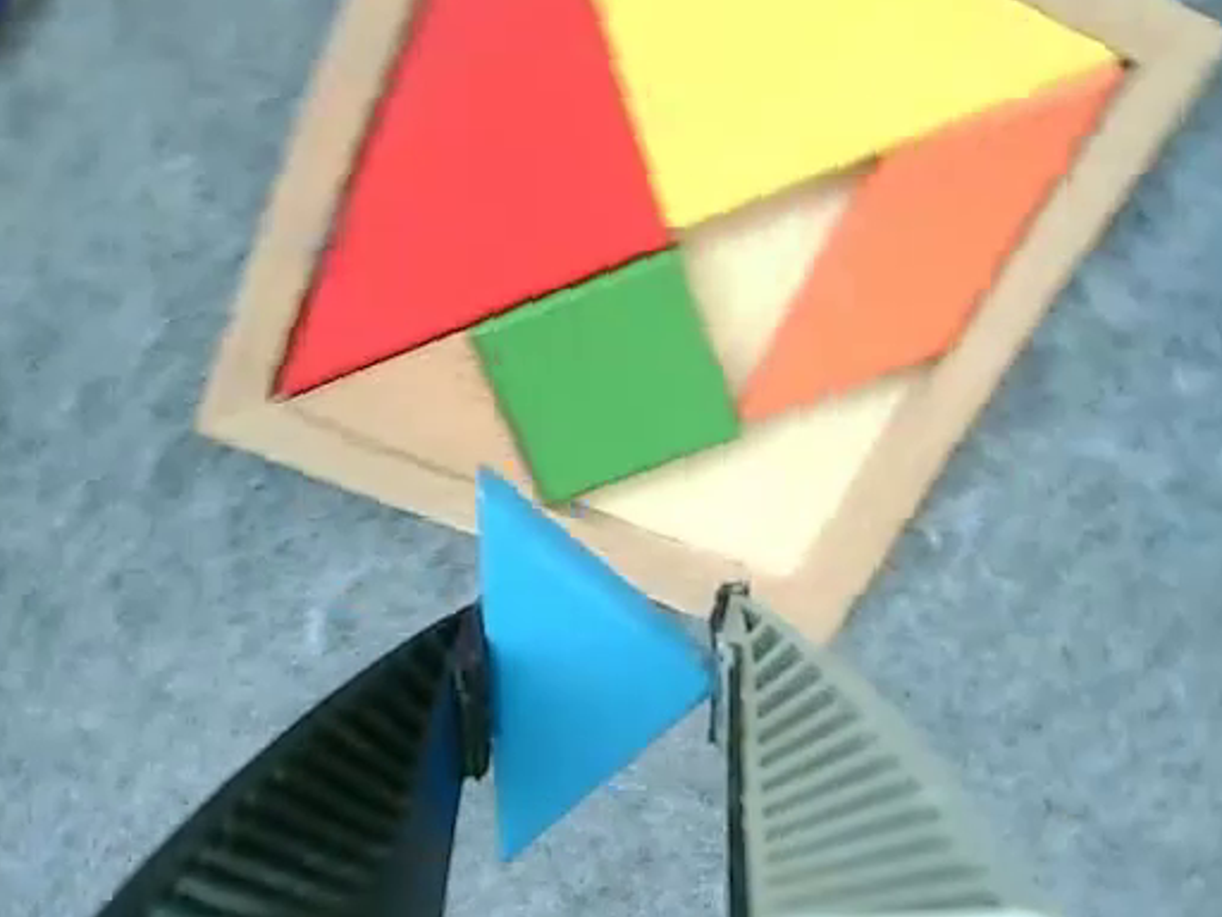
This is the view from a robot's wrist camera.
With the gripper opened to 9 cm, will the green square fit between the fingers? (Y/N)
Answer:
Y
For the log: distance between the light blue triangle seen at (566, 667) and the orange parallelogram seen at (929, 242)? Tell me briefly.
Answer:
~9 cm
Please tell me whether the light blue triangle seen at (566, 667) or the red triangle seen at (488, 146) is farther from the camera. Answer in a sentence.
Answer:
The red triangle lies farther out.
